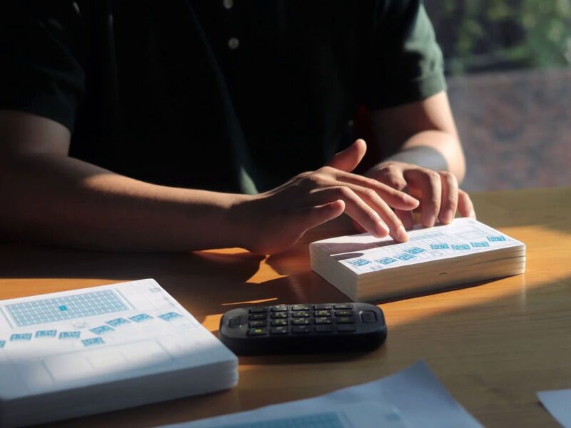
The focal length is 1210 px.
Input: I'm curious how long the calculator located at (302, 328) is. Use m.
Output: 0.140 m
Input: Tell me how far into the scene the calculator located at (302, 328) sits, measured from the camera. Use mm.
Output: 1022 mm
